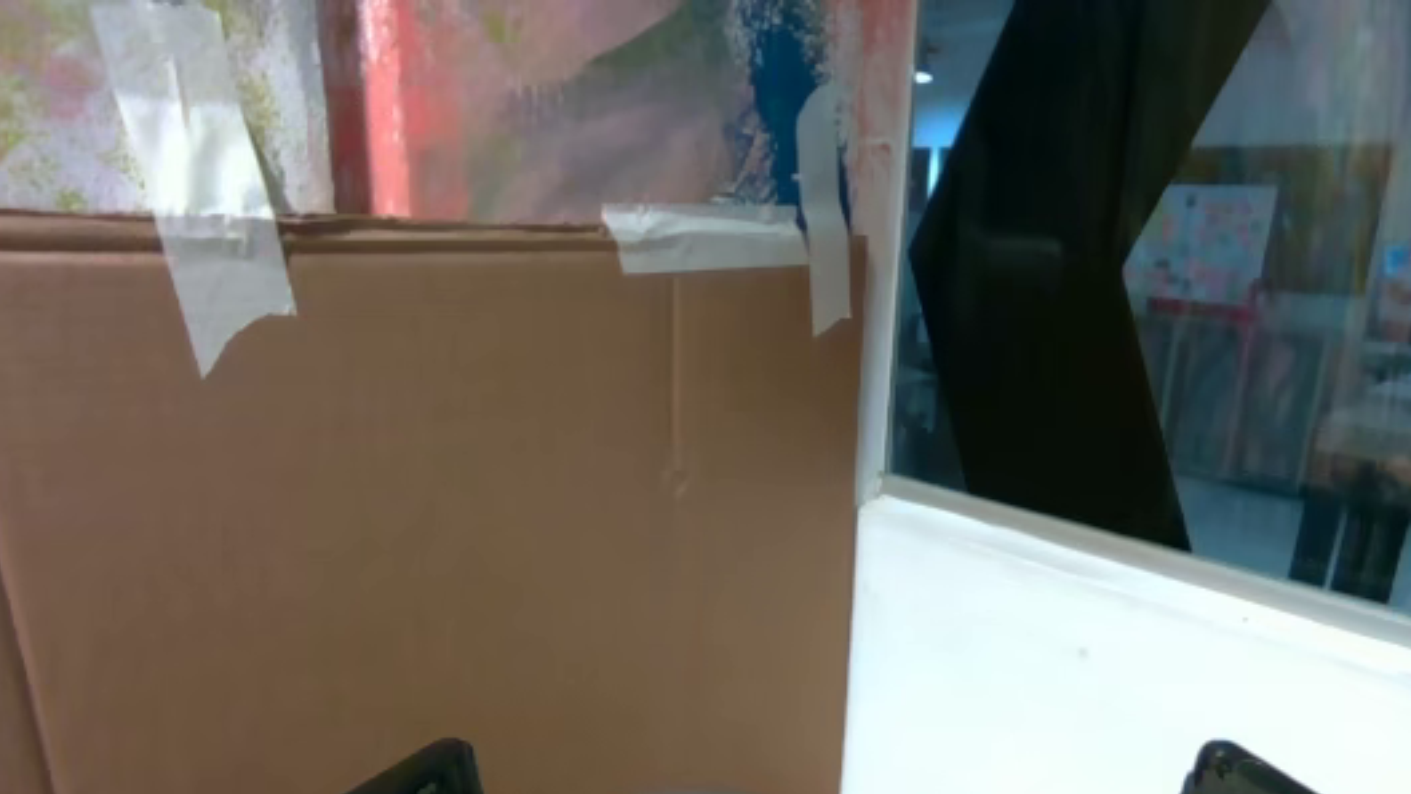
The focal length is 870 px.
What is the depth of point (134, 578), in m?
0.410
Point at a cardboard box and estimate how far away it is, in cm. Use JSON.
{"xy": [474, 525], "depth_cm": 53.7}
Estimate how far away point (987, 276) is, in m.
0.757
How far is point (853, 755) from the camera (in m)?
0.904
